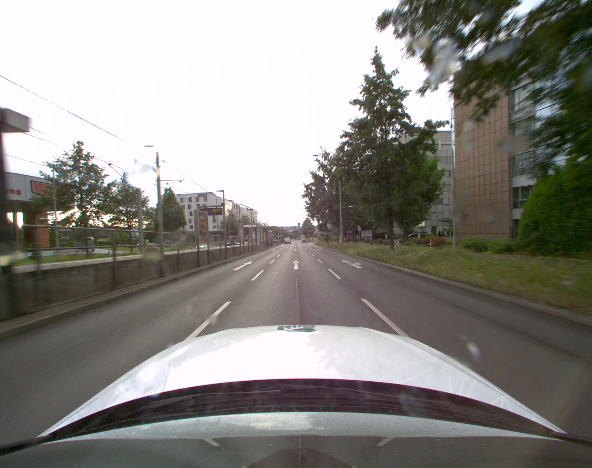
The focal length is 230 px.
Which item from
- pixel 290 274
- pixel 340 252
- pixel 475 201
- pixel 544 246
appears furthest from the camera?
pixel 475 201

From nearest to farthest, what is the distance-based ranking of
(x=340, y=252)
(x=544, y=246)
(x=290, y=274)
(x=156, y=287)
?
(x=156, y=287), (x=290, y=274), (x=544, y=246), (x=340, y=252)

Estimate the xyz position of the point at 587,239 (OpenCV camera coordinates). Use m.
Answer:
(12.43, 0.24, 10.18)

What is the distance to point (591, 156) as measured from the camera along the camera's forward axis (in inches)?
174

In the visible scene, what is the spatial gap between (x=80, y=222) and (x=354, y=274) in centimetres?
3368

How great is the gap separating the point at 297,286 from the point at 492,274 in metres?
5.74

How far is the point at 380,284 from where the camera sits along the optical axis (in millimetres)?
7509

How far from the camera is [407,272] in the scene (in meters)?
9.85

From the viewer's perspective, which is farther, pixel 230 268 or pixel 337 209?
pixel 337 209

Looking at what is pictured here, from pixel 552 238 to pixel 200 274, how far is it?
16.8m

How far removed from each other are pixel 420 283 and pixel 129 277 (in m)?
9.29

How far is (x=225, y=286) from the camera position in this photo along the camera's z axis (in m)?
7.56

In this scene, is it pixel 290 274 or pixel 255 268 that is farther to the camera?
pixel 255 268

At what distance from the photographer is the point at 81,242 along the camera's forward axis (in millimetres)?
28215

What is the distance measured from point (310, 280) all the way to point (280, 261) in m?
7.83

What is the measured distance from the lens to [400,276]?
9044 millimetres

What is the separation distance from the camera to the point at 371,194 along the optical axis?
47.8ft

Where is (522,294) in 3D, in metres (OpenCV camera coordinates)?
(5.11, 1.35, 5.35)

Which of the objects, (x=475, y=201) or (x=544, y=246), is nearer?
(x=544, y=246)

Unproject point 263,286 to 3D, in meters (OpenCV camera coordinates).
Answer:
(-1.02, 1.66, 7.42)

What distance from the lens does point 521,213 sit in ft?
46.6

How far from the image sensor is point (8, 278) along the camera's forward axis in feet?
13.8

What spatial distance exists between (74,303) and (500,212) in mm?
37288
